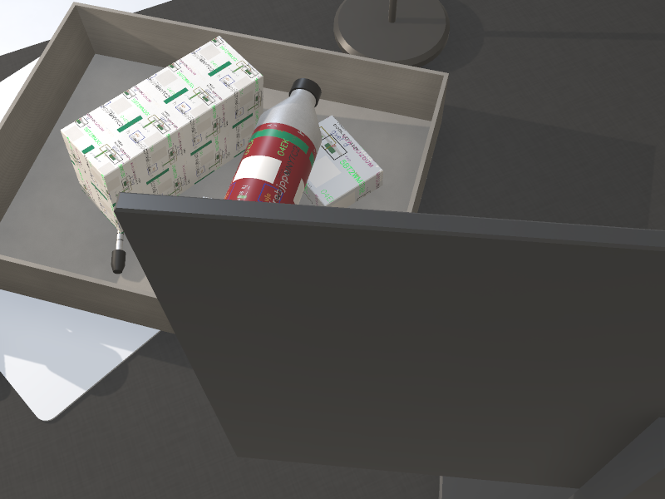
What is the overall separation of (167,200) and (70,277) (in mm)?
433

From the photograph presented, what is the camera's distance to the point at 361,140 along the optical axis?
0.815m

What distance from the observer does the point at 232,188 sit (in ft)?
2.245

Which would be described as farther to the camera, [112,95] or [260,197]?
[112,95]

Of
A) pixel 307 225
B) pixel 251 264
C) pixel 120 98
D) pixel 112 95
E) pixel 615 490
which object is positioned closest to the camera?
pixel 307 225

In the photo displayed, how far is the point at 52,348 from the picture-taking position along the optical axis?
71.2cm

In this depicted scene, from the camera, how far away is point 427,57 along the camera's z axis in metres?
0.857

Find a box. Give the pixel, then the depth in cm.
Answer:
(168,128), 69.5 cm

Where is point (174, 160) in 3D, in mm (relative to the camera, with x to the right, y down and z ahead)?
(-147, -83, 726)

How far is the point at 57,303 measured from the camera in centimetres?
73.2

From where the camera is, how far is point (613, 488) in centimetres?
45.0

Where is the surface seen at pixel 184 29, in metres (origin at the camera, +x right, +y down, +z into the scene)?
(-0.153, -0.226, 0.807)

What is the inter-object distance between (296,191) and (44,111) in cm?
30.2

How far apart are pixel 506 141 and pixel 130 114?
38.0cm

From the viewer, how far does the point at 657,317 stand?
295 millimetres

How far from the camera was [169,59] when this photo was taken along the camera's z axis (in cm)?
85.6

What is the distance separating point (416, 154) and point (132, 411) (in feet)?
1.224

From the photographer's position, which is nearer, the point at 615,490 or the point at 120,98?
the point at 615,490
